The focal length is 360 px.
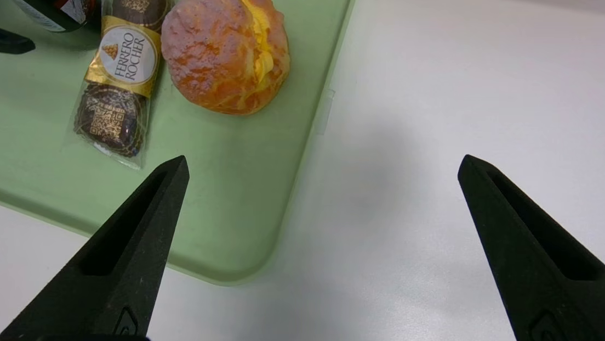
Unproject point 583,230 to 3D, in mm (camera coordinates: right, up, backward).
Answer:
(164, -35, -209)

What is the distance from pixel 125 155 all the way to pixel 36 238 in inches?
3.77

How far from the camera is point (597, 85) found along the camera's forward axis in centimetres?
22.1

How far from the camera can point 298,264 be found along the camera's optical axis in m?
0.224

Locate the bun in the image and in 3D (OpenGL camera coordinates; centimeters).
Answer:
[225,49], at (-4.1, 6.4, -19.0)

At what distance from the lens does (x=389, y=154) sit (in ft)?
0.749

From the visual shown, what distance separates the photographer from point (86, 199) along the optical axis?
24.6 centimetres

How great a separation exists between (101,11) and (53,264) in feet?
0.579

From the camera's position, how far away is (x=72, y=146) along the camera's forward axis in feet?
0.829

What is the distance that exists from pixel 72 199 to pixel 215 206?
107 millimetres

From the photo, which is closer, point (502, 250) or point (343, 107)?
point (502, 250)

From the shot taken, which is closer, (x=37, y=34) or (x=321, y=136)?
(x=321, y=136)

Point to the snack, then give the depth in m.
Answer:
(122,76), 0.220 m

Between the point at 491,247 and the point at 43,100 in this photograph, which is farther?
the point at 43,100

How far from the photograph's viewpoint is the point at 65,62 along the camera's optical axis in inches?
10.36

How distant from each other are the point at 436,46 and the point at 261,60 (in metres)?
0.116

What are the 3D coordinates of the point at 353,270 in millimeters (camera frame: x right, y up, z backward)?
(31, -62, -220)

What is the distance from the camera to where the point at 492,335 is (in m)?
0.205

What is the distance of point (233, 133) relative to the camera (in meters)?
0.240
